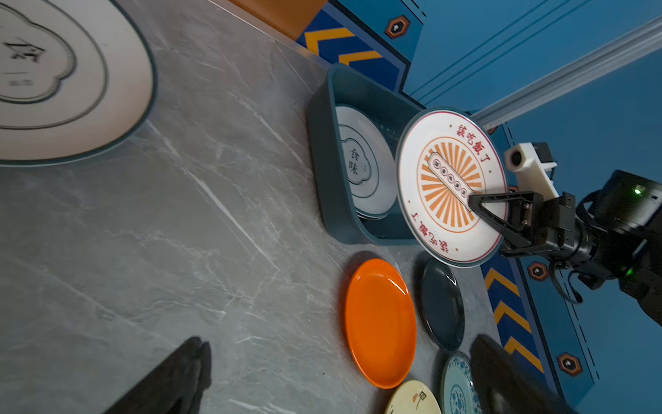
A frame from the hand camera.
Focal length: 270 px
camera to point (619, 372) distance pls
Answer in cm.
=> 58 cm
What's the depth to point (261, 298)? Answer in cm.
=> 29 cm
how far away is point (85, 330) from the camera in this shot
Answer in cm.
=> 20 cm
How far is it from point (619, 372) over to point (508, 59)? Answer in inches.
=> 26 in
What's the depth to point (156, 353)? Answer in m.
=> 0.22 m
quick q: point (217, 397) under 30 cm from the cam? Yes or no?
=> yes
